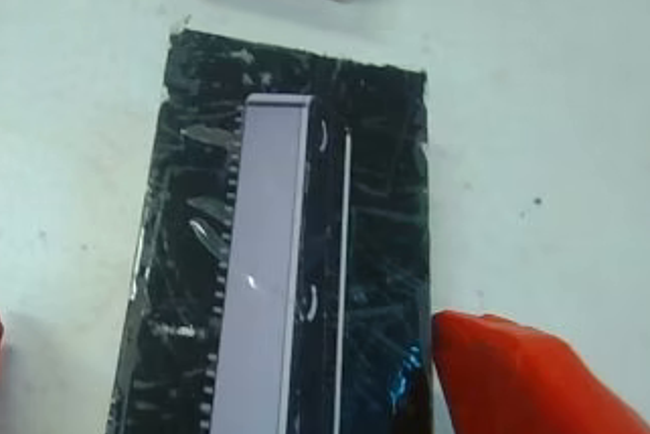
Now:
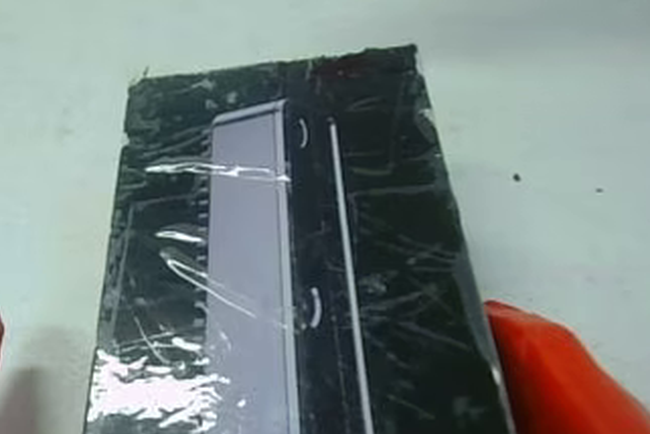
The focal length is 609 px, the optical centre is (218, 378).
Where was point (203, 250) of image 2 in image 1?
moved
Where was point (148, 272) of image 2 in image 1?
moved
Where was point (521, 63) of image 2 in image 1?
out of view
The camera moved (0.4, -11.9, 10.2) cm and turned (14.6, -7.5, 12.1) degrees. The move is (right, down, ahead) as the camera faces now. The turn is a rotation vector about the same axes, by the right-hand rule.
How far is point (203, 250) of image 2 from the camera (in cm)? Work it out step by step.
Same point in image 1: it moved, so can't triangulate
Depth ≈ 10.3 cm
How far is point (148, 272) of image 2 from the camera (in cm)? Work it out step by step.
Same point in image 1: it moved, so can't triangulate
Depth ≈ 10.2 cm
